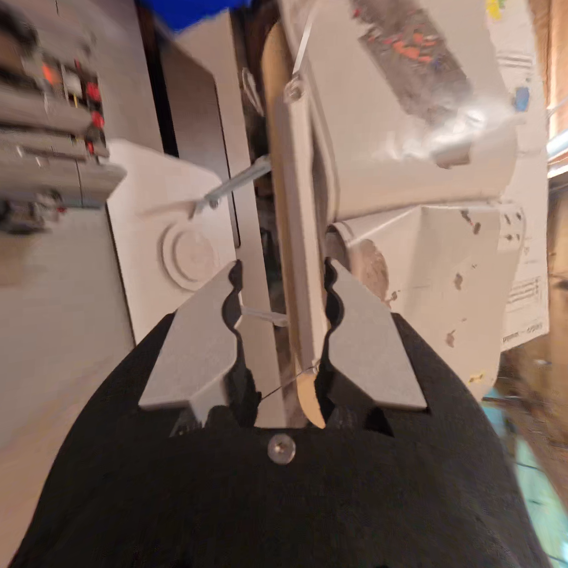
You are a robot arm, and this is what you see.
The curled booklet page @ (415, 138) lies at roughly 183 mm from the camera.
When the spot at (75, 387) and the grey lego model @ (46, 129) are compared by distance to the camera, the closer is the grey lego model @ (46, 129).
The distance from the grey lego model @ (46, 129) to the curled booklet page @ (415, 138) is 228 mm.
The distance of the spot at (419, 194) from the grey panel @ (298, 245) is about 109 mm.
The spot at (559, 32) lies at roughly 3570 mm from the camera.
The segment joining the spot at (233, 121) and the spot at (274, 147) has a length of 276 mm.
From the lens, the grey panel @ (298, 245) is about 169 mm away.
The spot at (233, 121) is at a depth of 386 mm.
